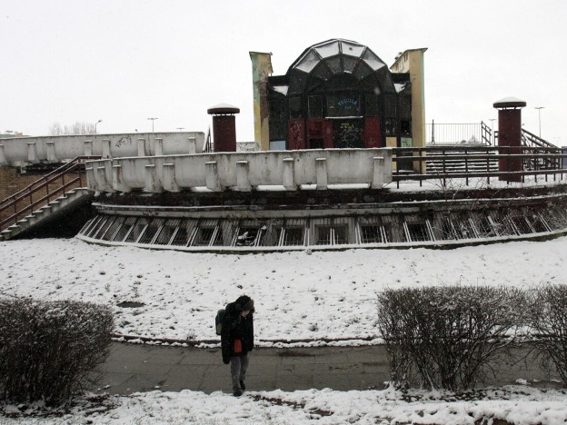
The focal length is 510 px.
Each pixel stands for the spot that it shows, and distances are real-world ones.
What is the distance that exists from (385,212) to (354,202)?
32.5 inches

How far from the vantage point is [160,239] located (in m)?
14.3

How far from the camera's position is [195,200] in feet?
46.2

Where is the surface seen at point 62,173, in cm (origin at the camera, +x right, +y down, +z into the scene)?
(-814, -144, 1934)

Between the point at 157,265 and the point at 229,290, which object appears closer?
the point at 229,290

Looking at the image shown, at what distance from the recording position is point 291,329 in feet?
28.1

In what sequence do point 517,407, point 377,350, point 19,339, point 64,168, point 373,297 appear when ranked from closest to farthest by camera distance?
point 517,407 → point 19,339 → point 377,350 → point 373,297 → point 64,168

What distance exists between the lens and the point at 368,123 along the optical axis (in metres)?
20.3

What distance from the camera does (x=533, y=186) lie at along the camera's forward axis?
13.6 meters

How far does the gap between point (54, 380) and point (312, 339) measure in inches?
146

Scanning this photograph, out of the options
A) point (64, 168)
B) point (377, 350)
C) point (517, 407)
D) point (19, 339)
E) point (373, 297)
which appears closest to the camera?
point (517, 407)

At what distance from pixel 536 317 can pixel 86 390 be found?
221 inches

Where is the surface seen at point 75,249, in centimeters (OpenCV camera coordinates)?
(-602, 106, 1528)

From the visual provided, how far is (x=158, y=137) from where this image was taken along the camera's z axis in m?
22.2

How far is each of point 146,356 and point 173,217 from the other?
22.5 ft

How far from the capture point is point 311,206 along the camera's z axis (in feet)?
42.8

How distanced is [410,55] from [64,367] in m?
19.5

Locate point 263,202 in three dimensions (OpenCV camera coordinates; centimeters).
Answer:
(-50, -25, 1335)

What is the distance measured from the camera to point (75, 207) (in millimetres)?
18786

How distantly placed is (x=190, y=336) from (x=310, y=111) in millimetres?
13681

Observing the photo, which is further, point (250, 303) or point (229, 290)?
point (229, 290)

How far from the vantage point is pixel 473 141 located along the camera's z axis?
97.8 feet

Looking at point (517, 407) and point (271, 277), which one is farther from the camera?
point (271, 277)
